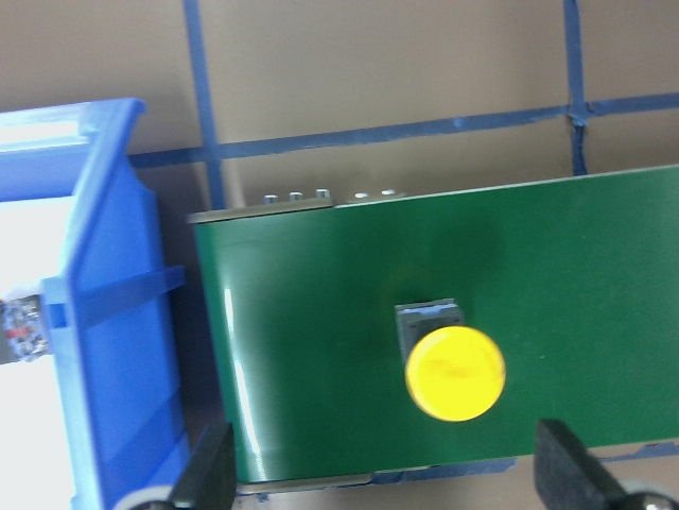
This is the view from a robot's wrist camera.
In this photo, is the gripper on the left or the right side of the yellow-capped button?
left

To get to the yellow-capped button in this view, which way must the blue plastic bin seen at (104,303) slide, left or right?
right

